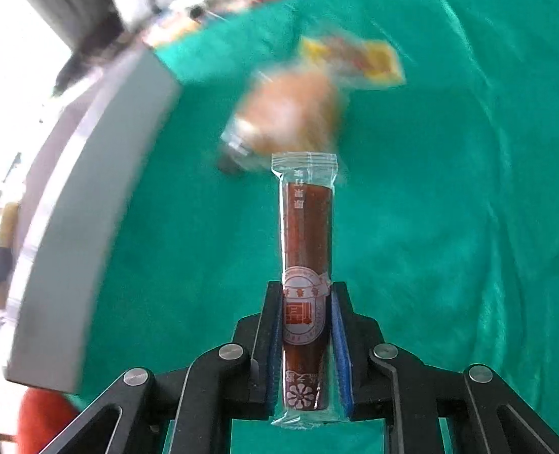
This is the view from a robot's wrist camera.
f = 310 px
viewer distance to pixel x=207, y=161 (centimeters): 33.2
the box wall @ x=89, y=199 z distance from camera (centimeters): 33.1
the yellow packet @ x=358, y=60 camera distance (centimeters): 28.5
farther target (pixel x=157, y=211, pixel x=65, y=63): pixel x=65, y=63
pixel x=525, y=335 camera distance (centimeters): 13.7
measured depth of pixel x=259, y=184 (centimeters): 28.2
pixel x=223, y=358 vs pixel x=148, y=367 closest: pixel x=223, y=358
